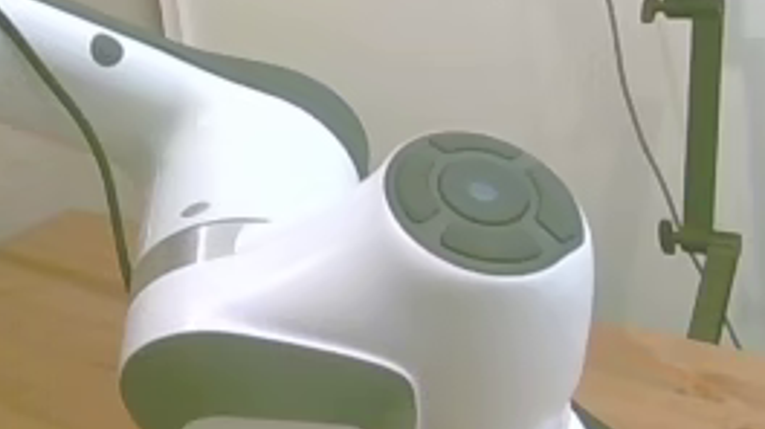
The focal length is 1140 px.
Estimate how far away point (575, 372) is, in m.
0.419
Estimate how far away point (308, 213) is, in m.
0.414
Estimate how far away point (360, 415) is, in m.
0.395
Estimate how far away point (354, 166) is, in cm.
49.1
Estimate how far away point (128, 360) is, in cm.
42.0
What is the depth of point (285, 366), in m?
0.394
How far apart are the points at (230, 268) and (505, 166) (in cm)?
10.5
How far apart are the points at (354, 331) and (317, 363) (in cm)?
1.7
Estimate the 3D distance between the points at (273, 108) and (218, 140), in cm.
2.9
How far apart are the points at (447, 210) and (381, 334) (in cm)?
5.0
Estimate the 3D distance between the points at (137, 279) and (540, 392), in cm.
15.7
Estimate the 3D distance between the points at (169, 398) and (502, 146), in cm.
15.0
